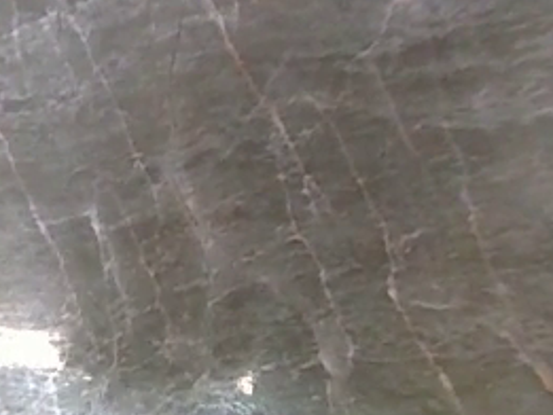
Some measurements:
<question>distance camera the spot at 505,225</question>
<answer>About 103 mm.</answer>
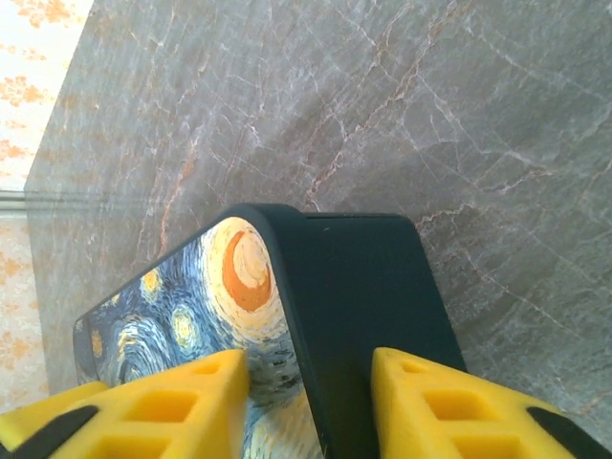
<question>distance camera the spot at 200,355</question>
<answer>About 110 mm.</answer>
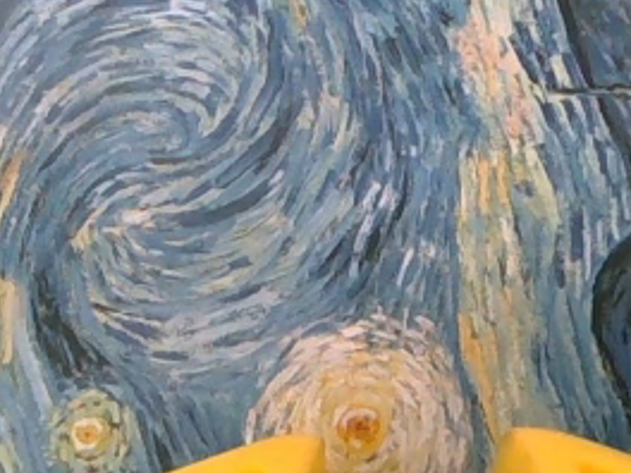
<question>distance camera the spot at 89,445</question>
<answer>About 110 mm.</answer>
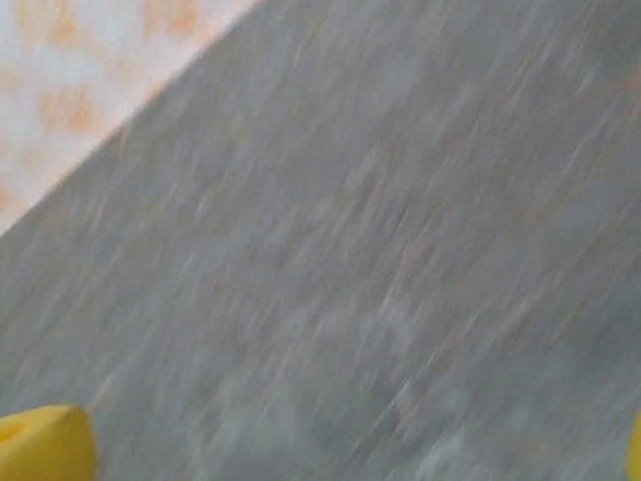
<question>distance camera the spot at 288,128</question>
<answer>About 386 mm.</answer>
